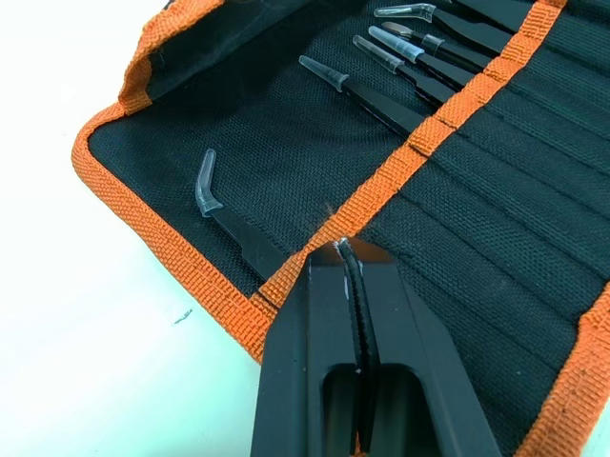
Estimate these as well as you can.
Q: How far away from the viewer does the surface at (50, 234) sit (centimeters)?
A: I'd say 12.5 cm.
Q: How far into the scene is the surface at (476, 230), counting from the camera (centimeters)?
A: Estimated at 10.5 cm.
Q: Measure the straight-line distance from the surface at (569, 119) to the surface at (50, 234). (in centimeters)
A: Close to 18.1 cm.
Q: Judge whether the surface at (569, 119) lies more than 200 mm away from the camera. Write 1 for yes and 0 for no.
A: 0
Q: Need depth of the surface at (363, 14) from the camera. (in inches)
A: About 6.1 in.
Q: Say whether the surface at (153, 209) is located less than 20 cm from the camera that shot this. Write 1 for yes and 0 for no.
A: 1
